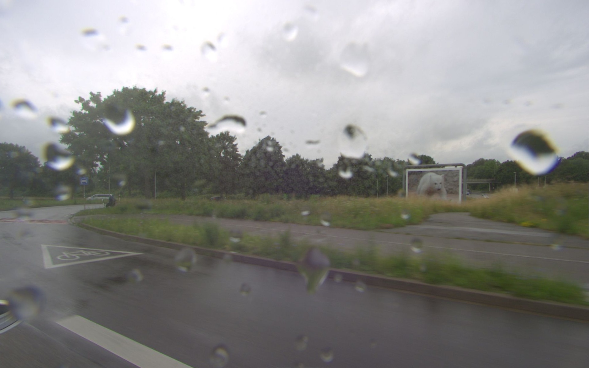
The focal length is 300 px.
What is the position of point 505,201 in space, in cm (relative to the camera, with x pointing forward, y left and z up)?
(1592, -1111, -60)

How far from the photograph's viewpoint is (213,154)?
43.6 meters

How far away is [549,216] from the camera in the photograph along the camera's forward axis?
11.8 metres

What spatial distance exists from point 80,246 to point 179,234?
9.04 ft

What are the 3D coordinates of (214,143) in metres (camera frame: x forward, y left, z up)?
(44.58, 11.82, 6.61)

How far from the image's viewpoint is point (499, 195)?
52.8 ft

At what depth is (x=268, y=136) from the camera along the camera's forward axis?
6157 centimetres

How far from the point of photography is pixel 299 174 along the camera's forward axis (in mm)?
64316

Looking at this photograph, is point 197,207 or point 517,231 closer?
point 517,231

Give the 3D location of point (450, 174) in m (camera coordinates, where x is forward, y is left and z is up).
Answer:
(40.51, -20.99, 1.90)

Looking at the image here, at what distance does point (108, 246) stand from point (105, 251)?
2.85 ft

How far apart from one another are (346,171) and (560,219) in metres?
55.9

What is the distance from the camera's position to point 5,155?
6326 cm

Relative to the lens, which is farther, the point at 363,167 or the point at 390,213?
the point at 363,167

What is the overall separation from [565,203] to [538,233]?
5.25 meters

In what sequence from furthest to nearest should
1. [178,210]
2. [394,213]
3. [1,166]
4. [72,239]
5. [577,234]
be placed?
[1,166]
[178,210]
[394,213]
[72,239]
[577,234]

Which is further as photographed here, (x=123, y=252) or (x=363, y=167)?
(x=363, y=167)

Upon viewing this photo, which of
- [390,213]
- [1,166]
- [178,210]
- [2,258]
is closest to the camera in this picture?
[2,258]

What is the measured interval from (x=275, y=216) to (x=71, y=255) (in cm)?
776

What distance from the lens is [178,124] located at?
1309 inches

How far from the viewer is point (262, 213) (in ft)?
45.2

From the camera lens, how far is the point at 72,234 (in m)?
11.4

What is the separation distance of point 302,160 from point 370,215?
170ft
